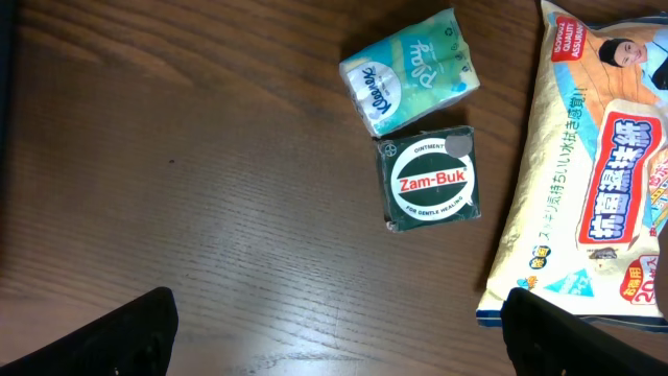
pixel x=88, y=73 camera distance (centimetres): 23
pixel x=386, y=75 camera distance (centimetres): 20
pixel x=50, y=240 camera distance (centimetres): 25
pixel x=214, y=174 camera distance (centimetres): 24
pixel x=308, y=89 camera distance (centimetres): 23
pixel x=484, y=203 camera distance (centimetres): 25
